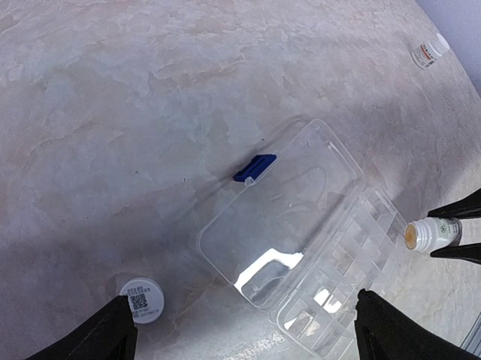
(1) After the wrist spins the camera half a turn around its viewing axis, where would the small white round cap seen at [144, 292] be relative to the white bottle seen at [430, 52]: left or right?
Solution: Right.
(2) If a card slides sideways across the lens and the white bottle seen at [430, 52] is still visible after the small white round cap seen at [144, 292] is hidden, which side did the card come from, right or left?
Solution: Left.
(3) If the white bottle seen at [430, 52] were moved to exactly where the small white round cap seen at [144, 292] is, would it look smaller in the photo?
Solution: No.
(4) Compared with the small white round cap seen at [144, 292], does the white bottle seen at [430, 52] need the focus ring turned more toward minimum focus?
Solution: No.
